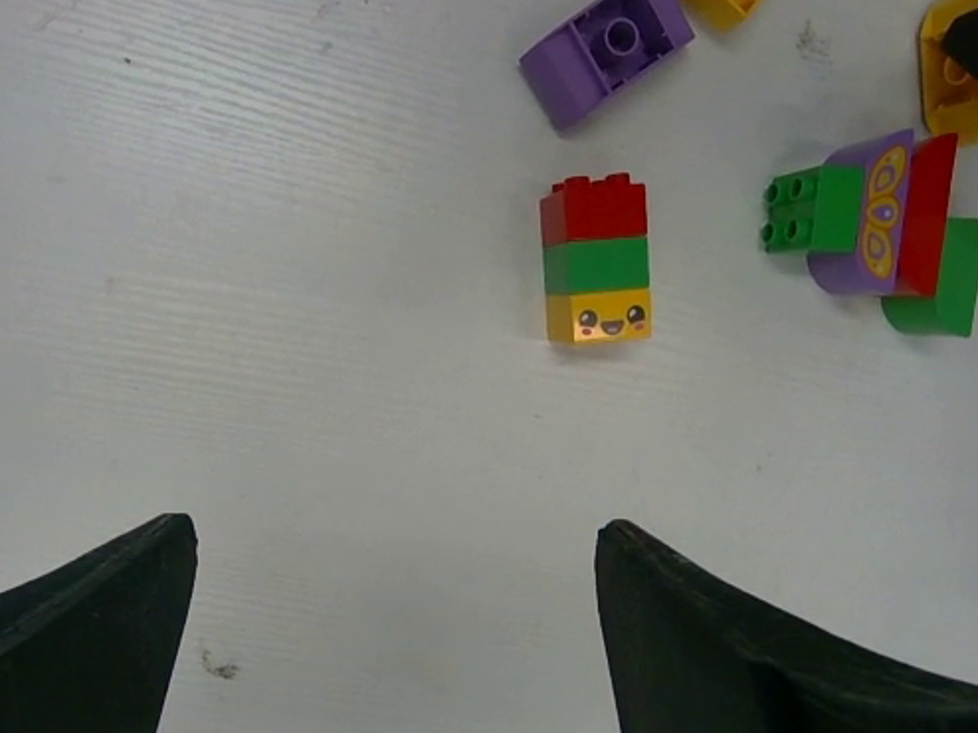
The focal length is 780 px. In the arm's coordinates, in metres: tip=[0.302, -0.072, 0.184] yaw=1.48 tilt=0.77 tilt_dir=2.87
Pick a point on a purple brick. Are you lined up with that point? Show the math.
Purple brick: at (620, 36)
Spot straight below the gripper: (331, 432)
Gap right in the image ~ 0.107 m
Gap up in the image ~ 0.151 m
Image right, in the arm's axes = (cos(yaw), sin(yaw)) = (cos(1.48), sin(1.48)) = (0.091, 0.996)
Image up, in the arm's axes = (-sin(yaw), cos(yaw)) = (-0.996, 0.091)
Move = gap right * image right + gap up * image up = 0.107 * (0.091, 0.996) + 0.151 * (-0.996, 0.091) = (-0.141, 0.120) m
New position = tip + move = (0.302, -0.072) + (-0.141, 0.120) = (0.161, 0.048) m
Distance to move = sqrt((-0.141)**2 + 0.120**2) = 0.185 m
Lined up (within 0.02 m)? 0.185 >= 0.02, so no
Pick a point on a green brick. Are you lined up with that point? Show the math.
Green brick: at (608, 264)
Spot straight below the gripper: (331, 432)
Gap right in the image ~ 0.099 m
Gap up in the image ~ 0.065 m
Image right, in the arm's axes = (cos(yaw), sin(yaw)) = (cos(1.48), sin(1.48)) = (0.091, 0.996)
Image up, in the arm's axes = (-sin(yaw), cos(yaw)) = (-0.996, 0.091)
Move = gap right * image right + gap up * image up = 0.099 * (0.091, 0.996) + 0.065 * (-0.996, 0.091) = (-0.056, 0.105) m
New position = tip + move = (0.302, -0.072) + (-0.056, 0.105) = (0.246, 0.033) m
Distance to move = sqrt((-0.056)**2 + 0.105**2) = 0.119 m
Lined up (within 0.02 m)? 0.119 >= 0.02, so no
